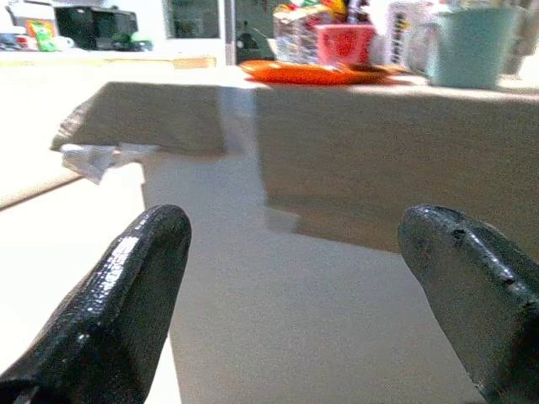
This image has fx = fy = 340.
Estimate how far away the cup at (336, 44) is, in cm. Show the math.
Actual span ~ 10.0 cm
Endpoints: (317, 44), (369, 44)
Span in pixels = 369 - 317 = 52 px
Depth = focal length * actual span / span in pixels = 340 * 10.0 / 52 = 65.4 cm
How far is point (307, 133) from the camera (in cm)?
39.2
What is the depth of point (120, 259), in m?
0.069
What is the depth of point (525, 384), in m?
0.061
